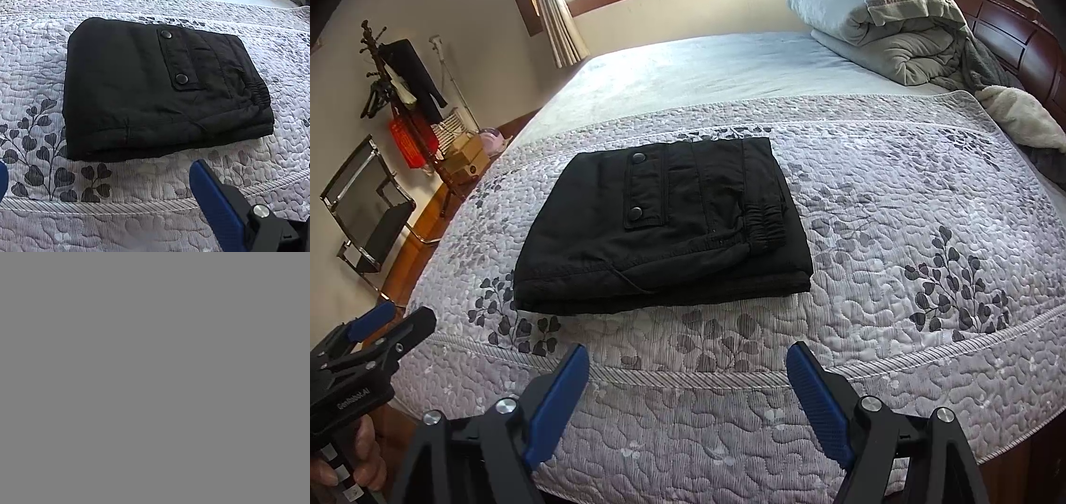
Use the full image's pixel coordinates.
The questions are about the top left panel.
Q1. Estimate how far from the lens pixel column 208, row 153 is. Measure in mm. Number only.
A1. 364

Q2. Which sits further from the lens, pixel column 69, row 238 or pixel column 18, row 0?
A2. pixel column 18, row 0

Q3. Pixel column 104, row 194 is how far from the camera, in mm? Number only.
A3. 291

